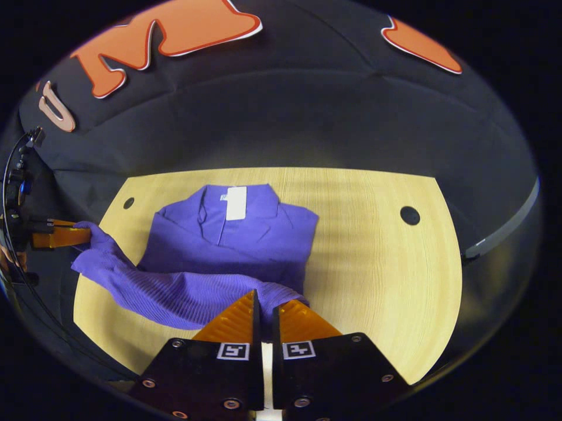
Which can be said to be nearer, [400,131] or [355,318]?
[355,318]

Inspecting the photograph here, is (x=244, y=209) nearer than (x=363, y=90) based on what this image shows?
No

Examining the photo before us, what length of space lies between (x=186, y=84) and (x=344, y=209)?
415 mm

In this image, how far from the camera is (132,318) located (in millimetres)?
253

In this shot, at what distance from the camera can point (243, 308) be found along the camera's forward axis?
0.107m

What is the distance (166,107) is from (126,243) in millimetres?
425

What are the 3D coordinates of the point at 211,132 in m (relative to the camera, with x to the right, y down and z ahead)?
(-0.143, -0.191, 0.349)

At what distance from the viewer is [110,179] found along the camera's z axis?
53.8cm

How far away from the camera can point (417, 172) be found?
0.418m

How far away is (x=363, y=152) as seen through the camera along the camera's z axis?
0.382m

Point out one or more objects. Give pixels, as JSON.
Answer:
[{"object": "band", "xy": [175, 295]}]

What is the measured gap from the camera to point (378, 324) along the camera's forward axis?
241 mm

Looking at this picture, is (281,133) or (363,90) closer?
(363,90)

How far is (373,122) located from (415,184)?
264 millimetres

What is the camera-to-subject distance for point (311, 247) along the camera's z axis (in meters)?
0.352

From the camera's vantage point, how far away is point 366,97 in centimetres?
23.0

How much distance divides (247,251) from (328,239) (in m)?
0.161

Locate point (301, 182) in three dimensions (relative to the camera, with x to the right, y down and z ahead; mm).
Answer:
(51, -80, 462)
